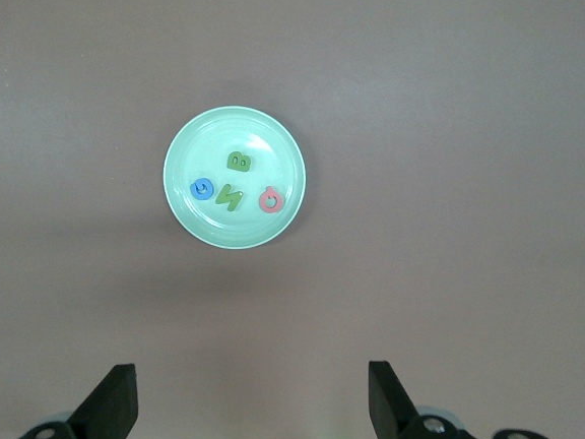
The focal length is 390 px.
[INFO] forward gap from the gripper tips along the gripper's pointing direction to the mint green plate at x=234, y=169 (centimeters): 41.6
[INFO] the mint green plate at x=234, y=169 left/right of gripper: left
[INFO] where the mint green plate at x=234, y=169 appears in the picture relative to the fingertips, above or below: above
